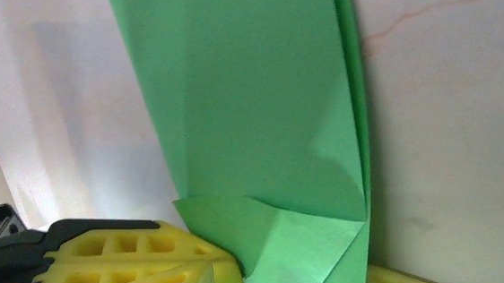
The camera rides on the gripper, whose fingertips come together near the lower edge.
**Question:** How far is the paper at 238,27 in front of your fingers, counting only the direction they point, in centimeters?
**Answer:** 3.4 centimeters.

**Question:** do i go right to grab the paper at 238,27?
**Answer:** No.

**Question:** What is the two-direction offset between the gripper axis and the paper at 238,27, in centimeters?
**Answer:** Left: 1.2 centimeters / up: 6.0 centimeters.

